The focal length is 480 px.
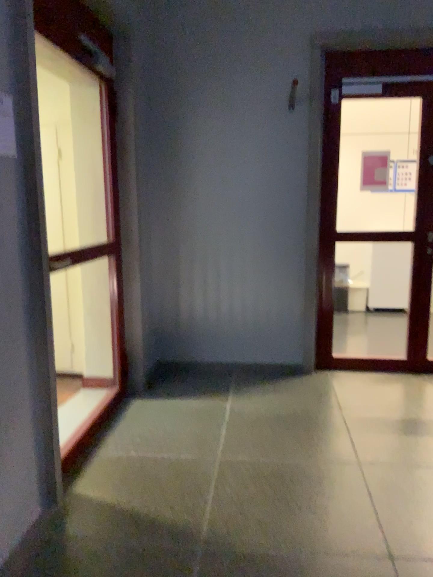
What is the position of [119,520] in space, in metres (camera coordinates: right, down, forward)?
(-0.40, 0.99, 2.01)

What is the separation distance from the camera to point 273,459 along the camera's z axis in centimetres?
249

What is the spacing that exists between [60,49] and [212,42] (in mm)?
1484

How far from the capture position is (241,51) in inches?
137

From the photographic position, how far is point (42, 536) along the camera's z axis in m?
1.91

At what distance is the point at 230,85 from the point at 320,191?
1.02m

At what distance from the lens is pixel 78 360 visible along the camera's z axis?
3.58m

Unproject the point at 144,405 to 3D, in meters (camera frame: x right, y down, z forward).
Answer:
(-0.46, 0.81, 3.15)

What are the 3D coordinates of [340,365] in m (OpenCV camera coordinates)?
(0.99, 0.66, 3.85)

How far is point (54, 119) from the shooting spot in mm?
3369

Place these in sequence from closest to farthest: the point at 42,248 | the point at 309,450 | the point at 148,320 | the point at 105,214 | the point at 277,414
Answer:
1. the point at 42,248
2. the point at 309,450
3. the point at 277,414
4. the point at 105,214
5. the point at 148,320

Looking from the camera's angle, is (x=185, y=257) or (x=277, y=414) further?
(x=185, y=257)

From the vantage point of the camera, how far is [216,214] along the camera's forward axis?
3693mm

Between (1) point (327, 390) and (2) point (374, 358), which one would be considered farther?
(2) point (374, 358)

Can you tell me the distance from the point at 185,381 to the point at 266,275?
1.01 meters

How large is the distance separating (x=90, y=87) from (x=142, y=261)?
1302 mm

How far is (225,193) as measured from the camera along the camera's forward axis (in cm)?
366

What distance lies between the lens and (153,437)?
2.73 metres

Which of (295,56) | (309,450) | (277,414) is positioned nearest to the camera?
(309,450)

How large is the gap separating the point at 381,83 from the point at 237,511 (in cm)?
301

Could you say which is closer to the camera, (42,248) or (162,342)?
(42,248)

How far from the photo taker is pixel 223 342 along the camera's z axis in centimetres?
386

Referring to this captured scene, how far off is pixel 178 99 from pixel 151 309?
1.62 meters
